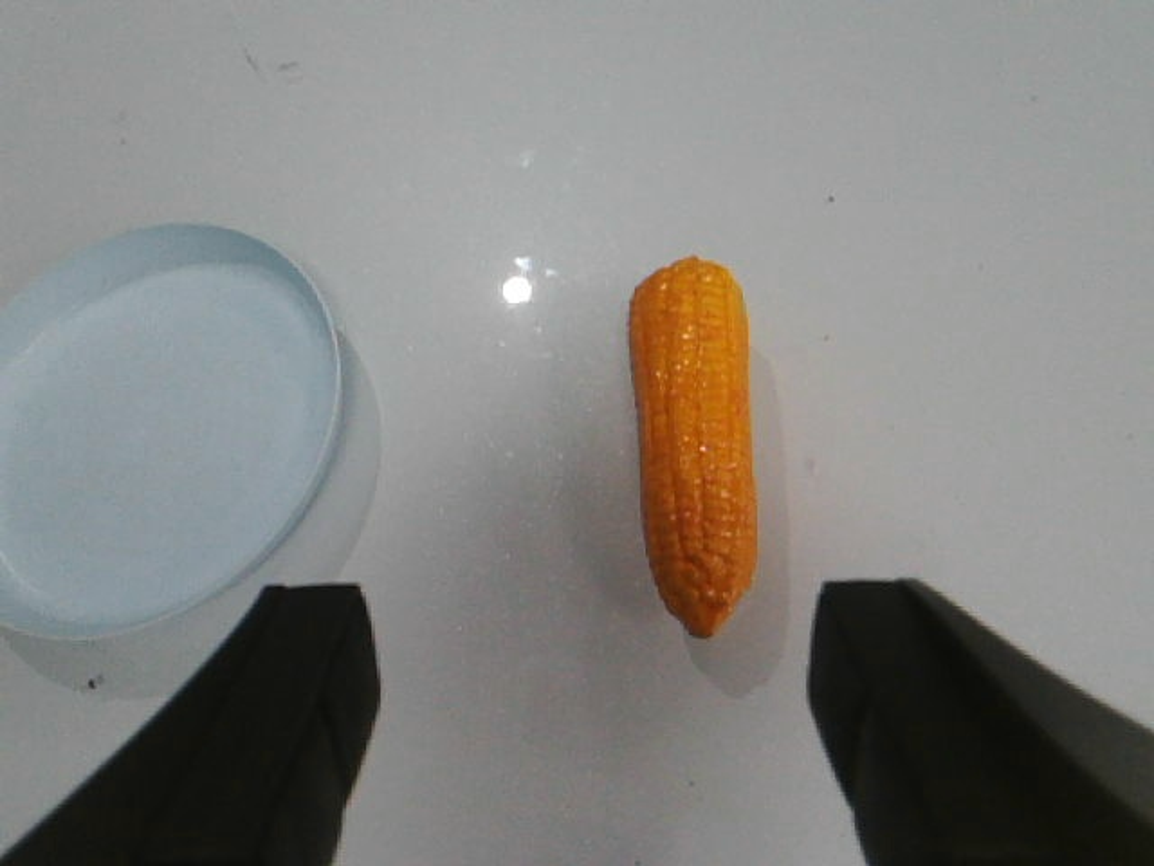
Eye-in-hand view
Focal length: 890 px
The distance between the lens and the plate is 15.6 inches.
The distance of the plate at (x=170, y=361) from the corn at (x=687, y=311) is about 9.3 inches.
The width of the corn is 1.5 inches.
